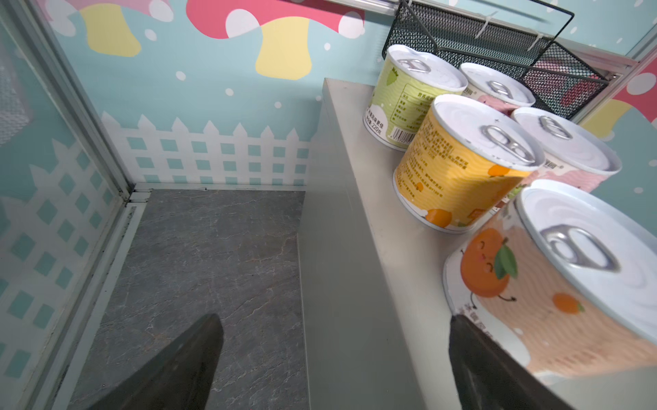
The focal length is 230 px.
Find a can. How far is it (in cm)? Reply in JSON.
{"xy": [418, 76], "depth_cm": 18.0}
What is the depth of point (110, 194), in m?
0.521
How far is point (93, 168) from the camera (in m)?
0.471
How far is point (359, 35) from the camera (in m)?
0.439
